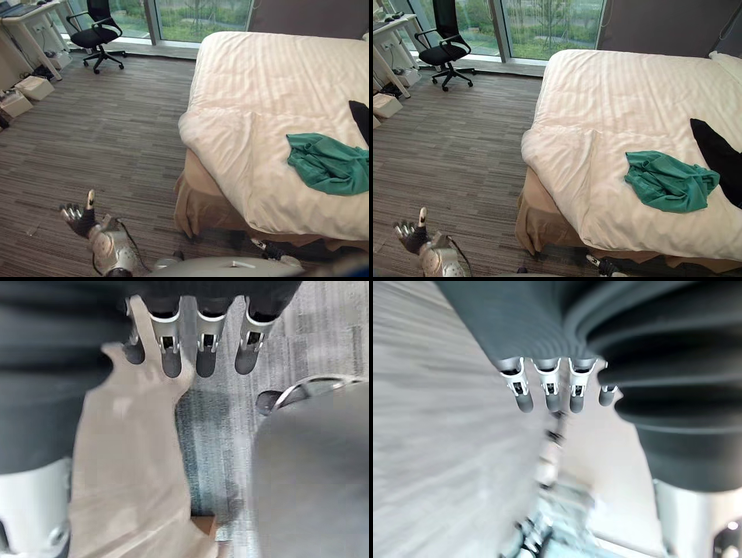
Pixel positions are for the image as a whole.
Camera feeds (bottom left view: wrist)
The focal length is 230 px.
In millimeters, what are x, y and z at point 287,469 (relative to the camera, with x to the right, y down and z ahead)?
(52, 25, 117)

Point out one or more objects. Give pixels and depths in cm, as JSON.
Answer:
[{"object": "beige bed skirt", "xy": [135, 493], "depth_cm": 26.3}]

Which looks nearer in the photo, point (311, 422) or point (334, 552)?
point (334, 552)

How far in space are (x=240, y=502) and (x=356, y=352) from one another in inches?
17.59

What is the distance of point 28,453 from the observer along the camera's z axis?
5.2cm

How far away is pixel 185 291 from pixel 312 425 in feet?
0.33

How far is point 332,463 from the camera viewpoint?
0.336 ft

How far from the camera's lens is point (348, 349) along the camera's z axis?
532mm

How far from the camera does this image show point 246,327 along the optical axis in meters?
0.12

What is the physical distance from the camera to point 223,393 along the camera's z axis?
59.5 cm

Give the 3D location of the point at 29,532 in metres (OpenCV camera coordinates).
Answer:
(-0.038, 0.028, 0.058)

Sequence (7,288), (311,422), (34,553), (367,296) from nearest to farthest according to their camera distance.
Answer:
(7,288) → (34,553) → (311,422) → (367,296)

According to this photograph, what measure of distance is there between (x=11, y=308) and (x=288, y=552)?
4.56 inches

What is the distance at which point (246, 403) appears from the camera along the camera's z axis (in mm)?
584

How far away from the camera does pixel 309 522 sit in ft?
0.30

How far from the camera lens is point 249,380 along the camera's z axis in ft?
1.90

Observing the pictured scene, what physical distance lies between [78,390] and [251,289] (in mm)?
59

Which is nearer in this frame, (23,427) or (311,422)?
(23,427)
